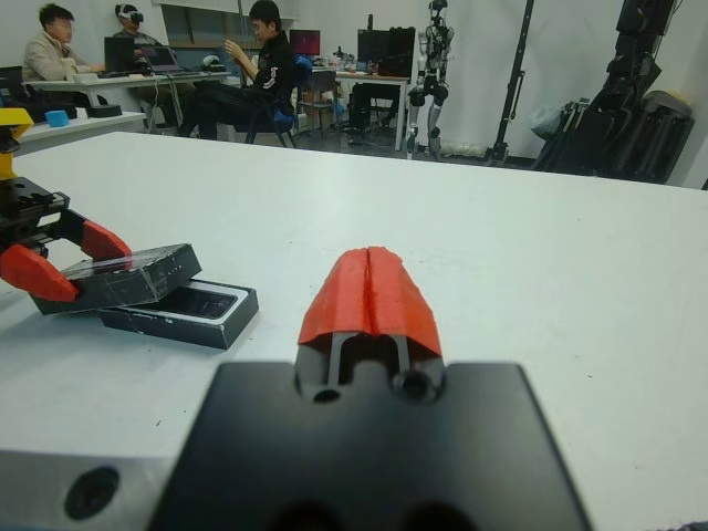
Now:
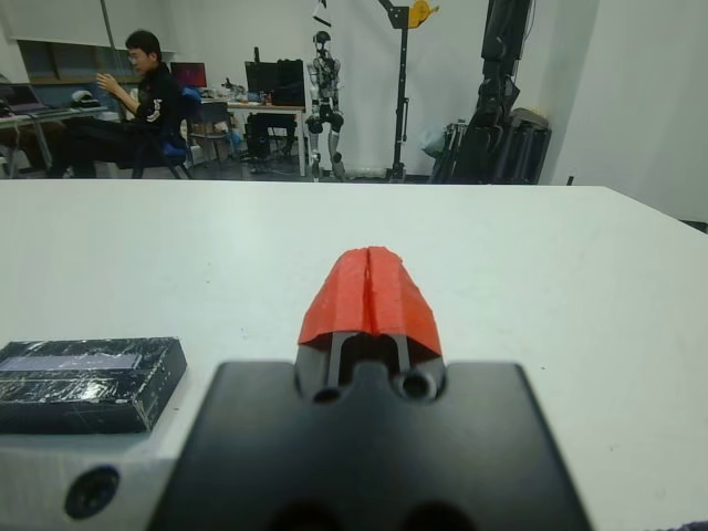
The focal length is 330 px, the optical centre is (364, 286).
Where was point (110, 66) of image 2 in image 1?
[236, 32]
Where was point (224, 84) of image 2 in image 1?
[335, 53]
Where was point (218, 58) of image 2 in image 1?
[334, 25]
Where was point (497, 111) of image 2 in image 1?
[626, 92]
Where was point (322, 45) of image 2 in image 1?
[437, 13]
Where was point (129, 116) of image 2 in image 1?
[249, 82]
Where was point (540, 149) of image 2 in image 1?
[677, 141]
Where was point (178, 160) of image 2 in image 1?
[286, 127]
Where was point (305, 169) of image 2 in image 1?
[401, 143]
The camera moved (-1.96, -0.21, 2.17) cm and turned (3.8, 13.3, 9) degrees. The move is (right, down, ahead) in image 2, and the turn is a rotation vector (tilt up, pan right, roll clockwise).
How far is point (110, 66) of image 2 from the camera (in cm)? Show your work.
Same point in image 1: (236, 32)
Lens distortion: small
Without the rotation = (236, 32) rotated by (-3.8, -13.3, -9) degrees = (104, 64)
Parallax in x = 104 - 110 = -6 px, too small to triangulate
Depth: about 354.4 cm
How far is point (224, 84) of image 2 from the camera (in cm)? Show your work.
Same point in image 1: (335, 53)
Lens distortion: small
Without the rotation = (335, 53) rotated by (-3.8, -13.3, -9) degrees = (222, 85)
Parallax in x = 222 - 224 = -2 px, too small to triangulate
Depth: about 376.3 cm
